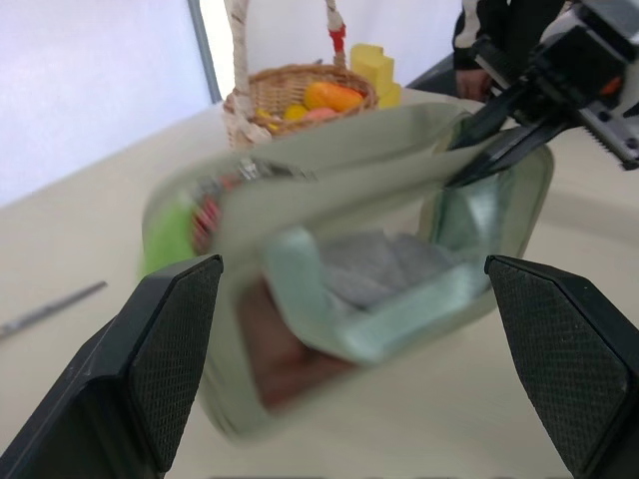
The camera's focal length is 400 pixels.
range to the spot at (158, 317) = 3 inches.
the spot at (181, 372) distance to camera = 3 inches.
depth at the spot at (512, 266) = 4 inches.
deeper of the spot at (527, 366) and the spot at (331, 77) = The spot at (331, 77).
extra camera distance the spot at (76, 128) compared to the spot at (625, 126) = 20 inches.
